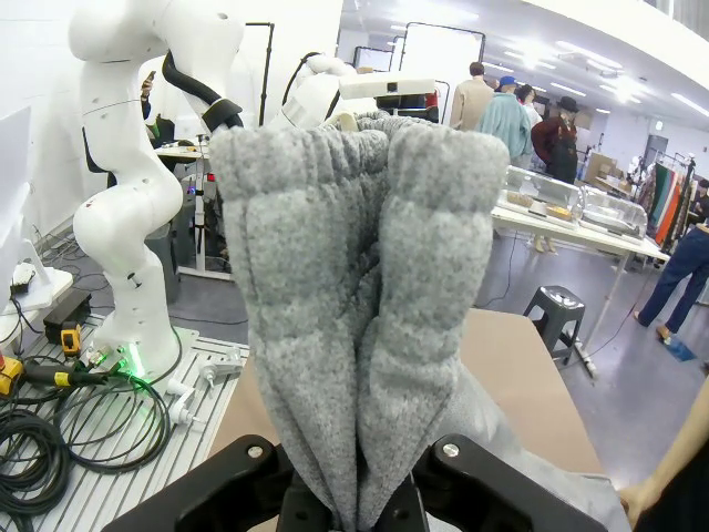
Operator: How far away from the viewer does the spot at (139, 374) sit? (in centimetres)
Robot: 69.1 cm
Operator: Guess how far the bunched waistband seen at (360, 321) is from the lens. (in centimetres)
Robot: 7.6 cm
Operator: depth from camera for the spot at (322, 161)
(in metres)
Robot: 0.064 m
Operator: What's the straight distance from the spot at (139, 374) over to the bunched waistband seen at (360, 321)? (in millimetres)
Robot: 767 mm
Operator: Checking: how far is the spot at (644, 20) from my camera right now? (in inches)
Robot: 103.6 in
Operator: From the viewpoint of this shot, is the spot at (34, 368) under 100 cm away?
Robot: yes
